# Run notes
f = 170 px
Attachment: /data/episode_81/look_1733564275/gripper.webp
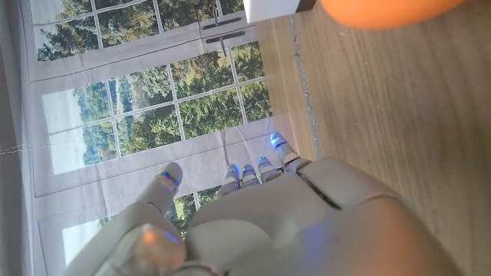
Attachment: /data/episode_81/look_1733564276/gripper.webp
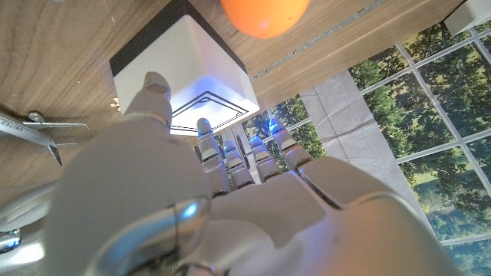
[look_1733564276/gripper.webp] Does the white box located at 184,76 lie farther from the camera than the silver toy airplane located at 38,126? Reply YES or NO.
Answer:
NO
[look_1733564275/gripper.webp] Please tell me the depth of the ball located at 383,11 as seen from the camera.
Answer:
Looks like 6.6 cm.
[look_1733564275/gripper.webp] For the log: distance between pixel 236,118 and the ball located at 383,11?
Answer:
Somewhere around 47.2 cm.
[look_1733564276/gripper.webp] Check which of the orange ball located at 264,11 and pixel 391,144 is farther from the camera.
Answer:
Pixel 391,144, it's more distant.
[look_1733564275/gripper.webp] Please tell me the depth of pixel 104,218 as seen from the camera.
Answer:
That's 49.9 cm.
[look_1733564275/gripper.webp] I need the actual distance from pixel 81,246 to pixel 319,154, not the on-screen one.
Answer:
They're about 67.2 cm apart.
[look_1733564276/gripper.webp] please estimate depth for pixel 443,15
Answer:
That's 41.0 cm.
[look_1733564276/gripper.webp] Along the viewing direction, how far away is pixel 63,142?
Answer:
Pixel 63,142 sits about 33.0 cm away.
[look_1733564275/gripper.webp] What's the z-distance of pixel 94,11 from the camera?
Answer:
I'd say 55.6 cm.
